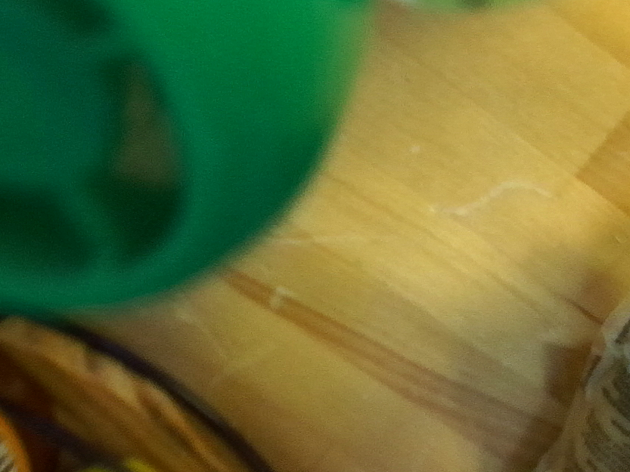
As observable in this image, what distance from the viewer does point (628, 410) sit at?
0.573 feet

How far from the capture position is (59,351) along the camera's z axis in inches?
9.05

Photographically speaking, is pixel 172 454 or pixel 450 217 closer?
pixel 450 217

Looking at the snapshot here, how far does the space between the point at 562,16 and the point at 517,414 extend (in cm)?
11.3

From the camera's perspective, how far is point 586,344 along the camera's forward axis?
21.1 cm

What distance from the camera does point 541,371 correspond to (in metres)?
0.217

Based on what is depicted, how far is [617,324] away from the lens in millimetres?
177

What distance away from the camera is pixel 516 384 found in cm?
22.1

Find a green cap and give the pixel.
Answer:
(20,73)

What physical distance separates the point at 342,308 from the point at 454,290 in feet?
0.108

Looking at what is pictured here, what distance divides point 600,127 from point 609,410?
6.9cm

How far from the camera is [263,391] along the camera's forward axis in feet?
0.808

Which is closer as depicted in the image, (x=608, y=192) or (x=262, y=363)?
(x=608, y=192)

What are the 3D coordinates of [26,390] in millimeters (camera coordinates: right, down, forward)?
(-77, 42, 226)

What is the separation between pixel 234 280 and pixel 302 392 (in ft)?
0.134

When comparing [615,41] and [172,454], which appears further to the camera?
[172,454]

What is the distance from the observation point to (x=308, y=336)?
234 mm

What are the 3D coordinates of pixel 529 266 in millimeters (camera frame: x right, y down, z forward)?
(57, 8, 206)

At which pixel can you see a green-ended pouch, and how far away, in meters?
[610, 442], 0.181 meters
